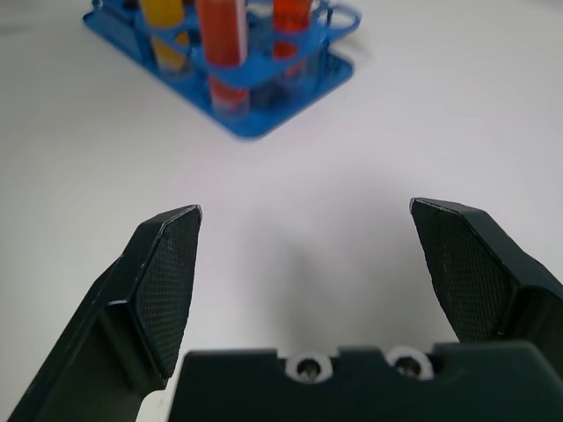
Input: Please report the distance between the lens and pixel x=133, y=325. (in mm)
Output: 62 millimeters
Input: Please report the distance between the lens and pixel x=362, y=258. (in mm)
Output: 185 millimeters
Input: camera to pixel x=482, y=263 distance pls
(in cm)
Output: 7.0 centimeters
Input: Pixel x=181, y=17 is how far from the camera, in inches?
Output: 9.8 inches
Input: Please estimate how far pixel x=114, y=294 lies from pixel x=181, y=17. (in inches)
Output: 9.7 inches
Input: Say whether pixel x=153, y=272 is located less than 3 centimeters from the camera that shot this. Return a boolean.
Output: false
